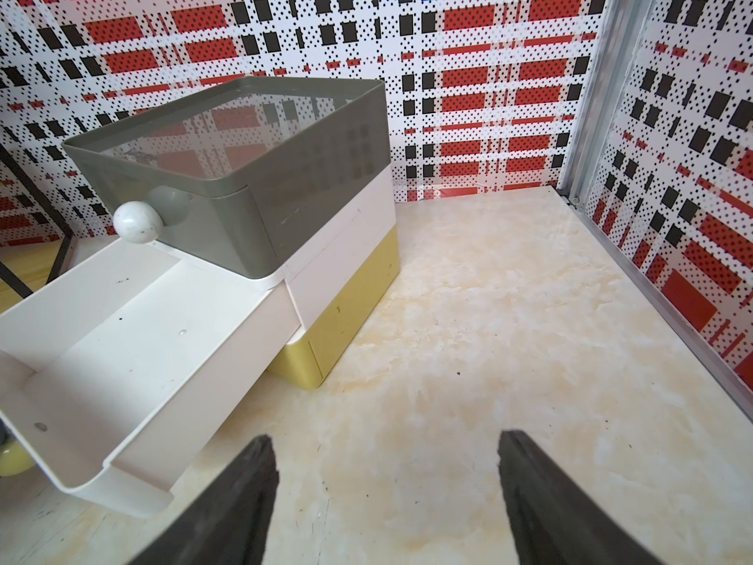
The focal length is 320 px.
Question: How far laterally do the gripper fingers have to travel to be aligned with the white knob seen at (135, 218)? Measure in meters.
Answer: 0.176 m left

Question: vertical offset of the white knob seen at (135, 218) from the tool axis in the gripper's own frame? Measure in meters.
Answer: 0.024 m up

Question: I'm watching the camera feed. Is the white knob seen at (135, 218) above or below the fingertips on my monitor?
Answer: above

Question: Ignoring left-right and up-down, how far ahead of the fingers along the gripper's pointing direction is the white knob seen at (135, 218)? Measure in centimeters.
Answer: 15.2 cm

